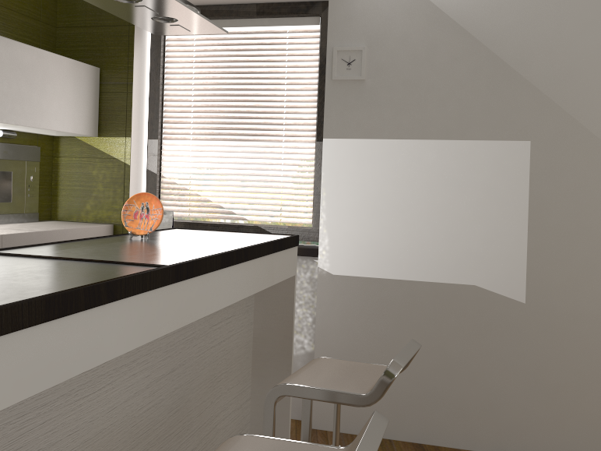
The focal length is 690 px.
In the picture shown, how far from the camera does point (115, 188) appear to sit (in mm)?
4308

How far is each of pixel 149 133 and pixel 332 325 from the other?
5.59 feet

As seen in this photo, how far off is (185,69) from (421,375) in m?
10.8

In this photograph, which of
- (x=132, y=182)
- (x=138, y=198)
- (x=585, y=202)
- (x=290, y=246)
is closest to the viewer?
(x=138, y=198)

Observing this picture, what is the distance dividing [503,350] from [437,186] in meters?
0.92

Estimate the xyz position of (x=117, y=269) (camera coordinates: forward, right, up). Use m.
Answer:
(1.86, -0.50, -0.12)

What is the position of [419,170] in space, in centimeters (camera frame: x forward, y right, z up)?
(374, 64, 29)

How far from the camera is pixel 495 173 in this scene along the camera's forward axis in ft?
11.9

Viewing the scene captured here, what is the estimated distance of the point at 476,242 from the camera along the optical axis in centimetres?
368

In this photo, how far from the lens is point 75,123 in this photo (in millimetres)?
4058

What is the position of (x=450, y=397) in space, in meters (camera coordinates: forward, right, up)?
(3.75, 0.80, -0.92)

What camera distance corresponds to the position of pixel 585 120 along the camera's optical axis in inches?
139

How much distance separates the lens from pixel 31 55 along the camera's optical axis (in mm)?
3615

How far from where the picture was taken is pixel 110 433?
2.10 m

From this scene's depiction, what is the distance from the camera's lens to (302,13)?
13.5ft

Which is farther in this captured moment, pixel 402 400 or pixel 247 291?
pixel 402 400

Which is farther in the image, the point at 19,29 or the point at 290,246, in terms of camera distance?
the point at 19,29

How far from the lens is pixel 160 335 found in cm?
193

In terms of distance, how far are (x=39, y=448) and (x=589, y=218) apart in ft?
9.32

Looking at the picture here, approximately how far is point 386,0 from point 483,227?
4.37ft

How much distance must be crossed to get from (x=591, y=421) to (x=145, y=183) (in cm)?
294

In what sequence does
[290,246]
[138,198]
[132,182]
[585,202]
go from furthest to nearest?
[132,182] > [585,202] > [290,246] > [138,198]

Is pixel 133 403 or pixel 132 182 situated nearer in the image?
pixel 133 403
